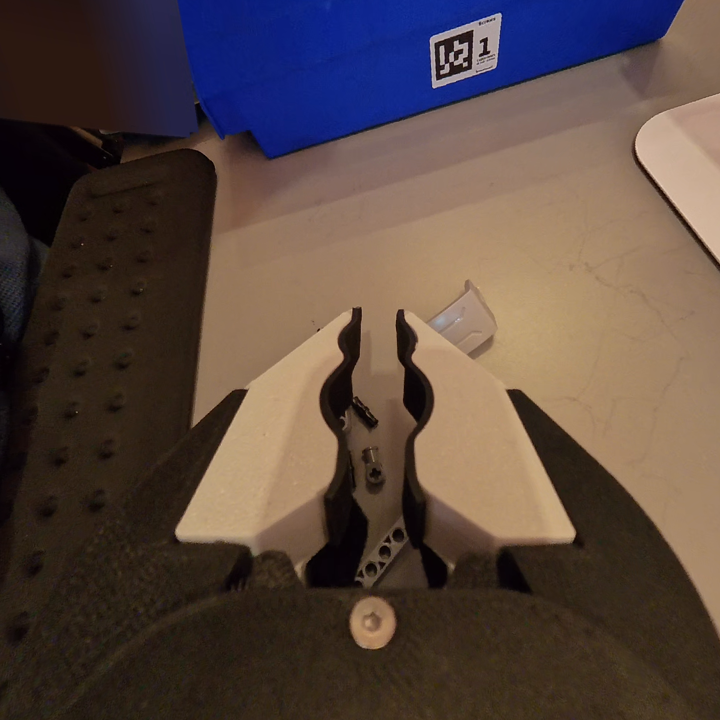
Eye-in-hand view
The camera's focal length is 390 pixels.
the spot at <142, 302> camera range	214 mm
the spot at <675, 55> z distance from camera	226 mm
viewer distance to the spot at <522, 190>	214 mm
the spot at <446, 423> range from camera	84 mm
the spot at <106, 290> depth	223 mm
